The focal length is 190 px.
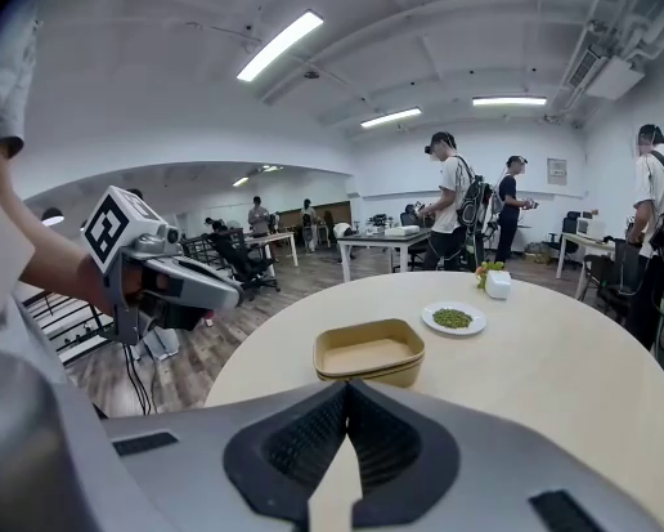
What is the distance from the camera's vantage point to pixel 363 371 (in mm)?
234

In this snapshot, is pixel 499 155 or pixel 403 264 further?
pixel 499 155

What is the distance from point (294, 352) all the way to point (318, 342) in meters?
0.099

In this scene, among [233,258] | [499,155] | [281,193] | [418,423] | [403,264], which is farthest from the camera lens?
[281,193]

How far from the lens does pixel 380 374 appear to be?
0.236m

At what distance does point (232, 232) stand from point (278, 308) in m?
1.688

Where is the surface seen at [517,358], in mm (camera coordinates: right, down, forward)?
(338, 163, 236)

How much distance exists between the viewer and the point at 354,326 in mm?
347

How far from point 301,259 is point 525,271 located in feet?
15.437

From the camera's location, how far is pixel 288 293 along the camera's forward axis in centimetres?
279.4

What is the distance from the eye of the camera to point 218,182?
483.9 centimetres

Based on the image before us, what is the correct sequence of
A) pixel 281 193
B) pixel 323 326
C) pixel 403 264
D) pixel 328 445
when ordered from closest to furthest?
1. pixel 328 445
2. pixel 323 326
3. pixel 403 264
4. pixel 281 193

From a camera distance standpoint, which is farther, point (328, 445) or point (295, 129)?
point (295, 129)

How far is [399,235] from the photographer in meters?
1.895

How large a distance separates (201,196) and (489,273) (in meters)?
5.999

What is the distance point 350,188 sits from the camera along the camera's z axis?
5608mm

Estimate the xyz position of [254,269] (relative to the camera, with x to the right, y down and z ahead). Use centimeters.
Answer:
(-110.2, 4.3, 268.2)

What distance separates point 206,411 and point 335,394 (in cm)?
6.1

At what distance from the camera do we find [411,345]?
0.321 m

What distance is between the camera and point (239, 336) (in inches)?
69.76

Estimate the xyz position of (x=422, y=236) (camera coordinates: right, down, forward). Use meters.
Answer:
(0.971, -0.335, 1.953)

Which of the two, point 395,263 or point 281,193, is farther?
point 281,193
